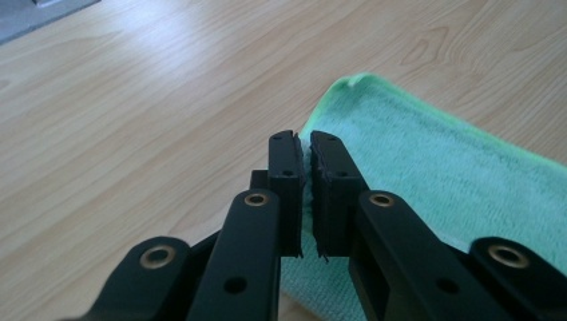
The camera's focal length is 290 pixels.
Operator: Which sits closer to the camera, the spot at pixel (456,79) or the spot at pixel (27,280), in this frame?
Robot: the spot at pixel (27,280)
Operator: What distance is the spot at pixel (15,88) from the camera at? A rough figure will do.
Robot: around 204 millimeters
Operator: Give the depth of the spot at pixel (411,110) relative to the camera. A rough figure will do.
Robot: around 194 millimeters
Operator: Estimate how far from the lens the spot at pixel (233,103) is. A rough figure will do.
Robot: around 198 millimeters
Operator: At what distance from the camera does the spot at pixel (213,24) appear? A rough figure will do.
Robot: around 233 millimeters
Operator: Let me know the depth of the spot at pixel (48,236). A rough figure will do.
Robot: around 158 millimeters
